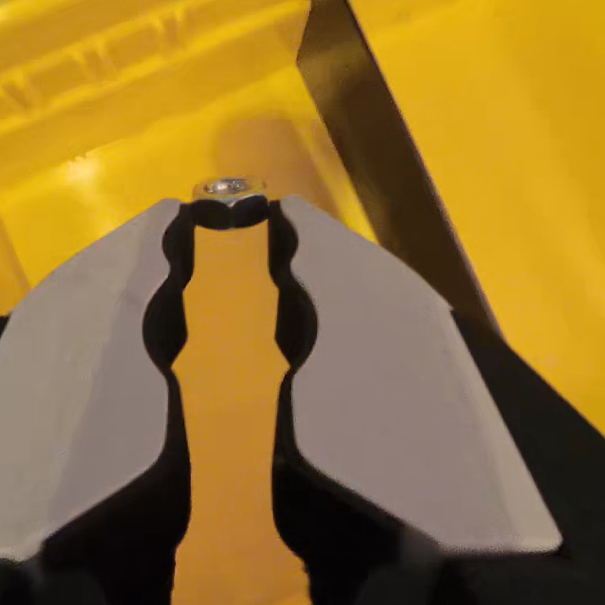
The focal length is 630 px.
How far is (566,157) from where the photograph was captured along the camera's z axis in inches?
10.14

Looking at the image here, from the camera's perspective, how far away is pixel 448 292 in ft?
0.660

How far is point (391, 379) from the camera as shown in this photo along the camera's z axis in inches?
3.44

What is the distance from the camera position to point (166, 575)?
0.235m

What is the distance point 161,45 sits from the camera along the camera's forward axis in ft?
0.569

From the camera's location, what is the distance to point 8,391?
0.262 feet
